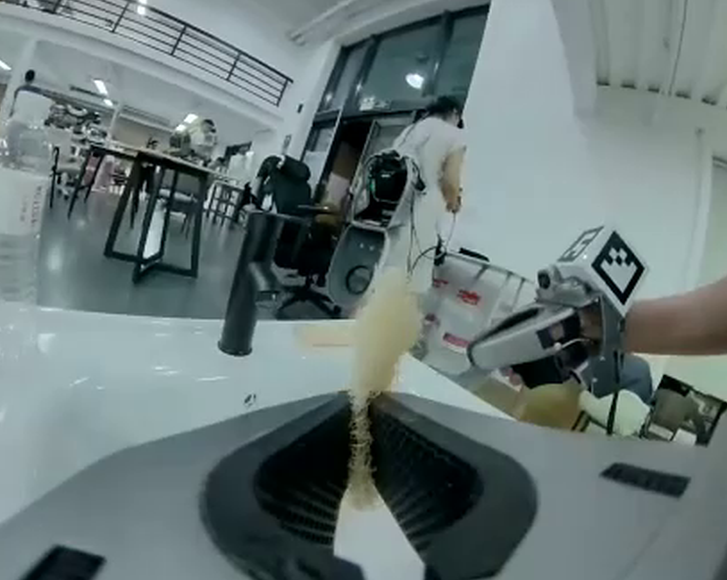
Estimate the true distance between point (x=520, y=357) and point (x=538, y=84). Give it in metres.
3.20
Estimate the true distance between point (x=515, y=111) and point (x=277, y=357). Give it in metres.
3.12
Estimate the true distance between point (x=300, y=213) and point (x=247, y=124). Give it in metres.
4.90
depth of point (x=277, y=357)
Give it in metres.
0.35
